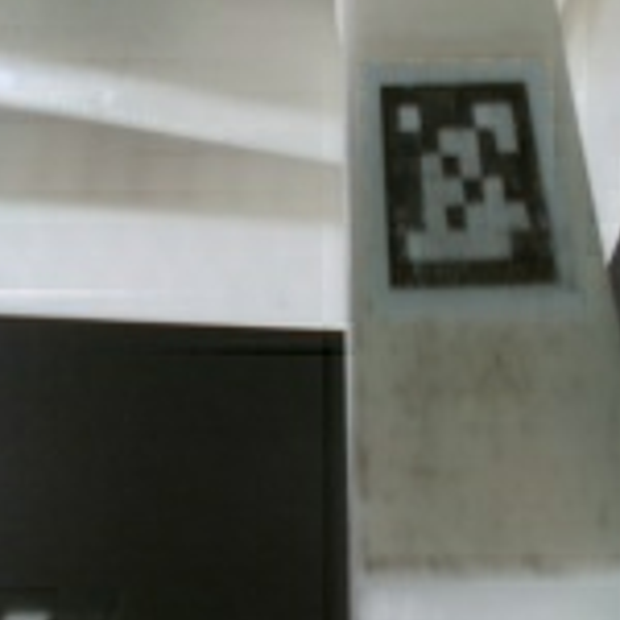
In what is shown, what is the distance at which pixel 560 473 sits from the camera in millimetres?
62

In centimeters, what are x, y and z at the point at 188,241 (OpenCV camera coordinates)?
(-2.6, -0.8, 14.2)

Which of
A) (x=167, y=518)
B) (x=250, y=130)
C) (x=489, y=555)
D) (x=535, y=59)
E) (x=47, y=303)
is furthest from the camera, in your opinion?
(x=167, y=518)

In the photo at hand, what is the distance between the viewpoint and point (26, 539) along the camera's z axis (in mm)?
250

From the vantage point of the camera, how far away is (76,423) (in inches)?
8.65

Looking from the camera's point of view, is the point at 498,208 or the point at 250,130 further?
the point at 250,130

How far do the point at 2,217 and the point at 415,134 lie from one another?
0.10 m

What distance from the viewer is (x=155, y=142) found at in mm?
141

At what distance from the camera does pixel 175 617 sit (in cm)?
28.1

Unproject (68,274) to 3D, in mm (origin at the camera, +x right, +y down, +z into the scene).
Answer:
(-52, -4, 145)

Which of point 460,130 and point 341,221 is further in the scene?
point 341,221

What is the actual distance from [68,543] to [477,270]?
21.6 centimetres

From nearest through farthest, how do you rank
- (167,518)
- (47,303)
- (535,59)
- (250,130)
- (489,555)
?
(489,555), (535,59), (250,130), (47,303), (167,518)

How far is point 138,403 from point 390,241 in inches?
6.20

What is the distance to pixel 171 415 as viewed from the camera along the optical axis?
21.9 centimetres

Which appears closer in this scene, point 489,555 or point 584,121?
point 489,555

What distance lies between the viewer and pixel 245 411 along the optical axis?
219 mm

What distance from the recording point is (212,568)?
0.26 metres

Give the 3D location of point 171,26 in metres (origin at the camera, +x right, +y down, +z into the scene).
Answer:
(-0.027, -0.031, 0.130)

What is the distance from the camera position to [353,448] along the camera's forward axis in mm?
66

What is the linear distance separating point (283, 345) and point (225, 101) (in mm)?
87

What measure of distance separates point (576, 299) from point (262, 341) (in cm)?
14.2

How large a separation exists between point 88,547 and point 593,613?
22.3 centimetres
